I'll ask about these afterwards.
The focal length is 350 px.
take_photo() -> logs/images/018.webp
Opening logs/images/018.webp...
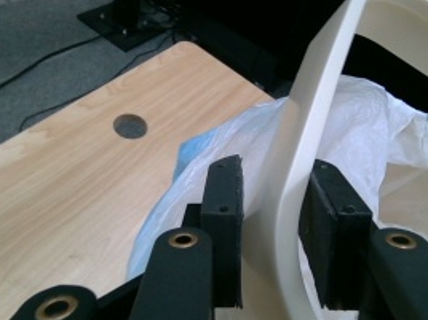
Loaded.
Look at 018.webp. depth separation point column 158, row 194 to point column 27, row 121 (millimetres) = 789
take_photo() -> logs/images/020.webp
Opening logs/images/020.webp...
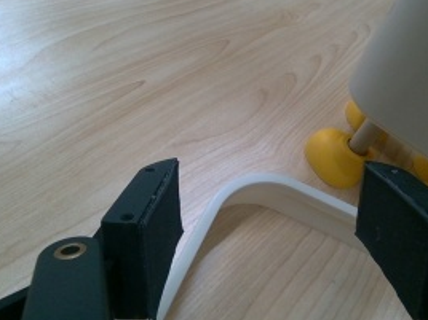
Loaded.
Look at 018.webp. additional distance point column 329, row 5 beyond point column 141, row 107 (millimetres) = 655
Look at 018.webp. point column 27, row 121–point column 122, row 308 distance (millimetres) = 1358
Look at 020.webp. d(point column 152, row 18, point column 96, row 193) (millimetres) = 183
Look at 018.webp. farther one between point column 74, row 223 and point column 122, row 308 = point column 74, row 223
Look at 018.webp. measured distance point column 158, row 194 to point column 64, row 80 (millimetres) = 1131
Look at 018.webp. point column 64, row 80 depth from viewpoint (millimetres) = 1412
